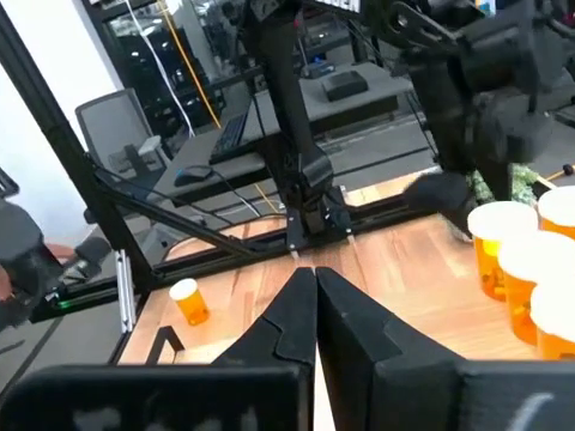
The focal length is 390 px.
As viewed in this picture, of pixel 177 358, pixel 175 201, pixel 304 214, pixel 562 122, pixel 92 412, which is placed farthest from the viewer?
pixel 562 122

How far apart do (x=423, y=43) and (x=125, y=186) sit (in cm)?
56.3

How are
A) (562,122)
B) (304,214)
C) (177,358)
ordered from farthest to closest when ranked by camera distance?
1. (562,122)
2. (304,214)
3. (177,358)

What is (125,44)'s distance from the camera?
11.384 feet

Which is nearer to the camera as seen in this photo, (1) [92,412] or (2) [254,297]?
(1) [92,412]

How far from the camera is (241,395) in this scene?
35mm

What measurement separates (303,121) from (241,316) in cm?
32.8

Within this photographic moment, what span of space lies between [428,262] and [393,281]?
6.4 centimetres

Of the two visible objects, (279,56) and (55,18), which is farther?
(55,18)

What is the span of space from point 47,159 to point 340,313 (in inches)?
136.94

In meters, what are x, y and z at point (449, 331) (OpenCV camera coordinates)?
(0.198, 0.141, 0.476)

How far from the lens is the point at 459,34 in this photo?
1.209 feet

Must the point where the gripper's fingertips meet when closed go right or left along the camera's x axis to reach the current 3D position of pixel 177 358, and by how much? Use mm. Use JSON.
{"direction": "left", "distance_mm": 114}

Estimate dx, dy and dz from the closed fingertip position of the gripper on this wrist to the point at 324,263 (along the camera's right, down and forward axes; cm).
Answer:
(5.4, 6.6, 56.7)

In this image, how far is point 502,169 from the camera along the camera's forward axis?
0.40 meters

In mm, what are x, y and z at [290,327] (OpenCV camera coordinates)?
(1, 20, 70)

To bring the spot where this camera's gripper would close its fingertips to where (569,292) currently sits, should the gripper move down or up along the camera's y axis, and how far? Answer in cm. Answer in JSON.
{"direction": "down", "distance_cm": 2.3}

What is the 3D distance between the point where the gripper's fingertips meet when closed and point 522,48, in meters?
0.35

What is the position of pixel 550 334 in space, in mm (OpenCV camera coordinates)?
(136, 62, 202)

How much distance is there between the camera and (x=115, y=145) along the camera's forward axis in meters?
2.69

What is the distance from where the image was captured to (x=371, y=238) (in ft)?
2.29

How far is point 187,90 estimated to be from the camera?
12.089 feet

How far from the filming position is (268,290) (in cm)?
65.7

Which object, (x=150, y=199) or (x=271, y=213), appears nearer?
(x=150, y=199)

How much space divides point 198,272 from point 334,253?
27.3 centimetres

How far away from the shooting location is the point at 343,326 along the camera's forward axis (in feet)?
0.24

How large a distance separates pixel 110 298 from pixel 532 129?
0.78 meters
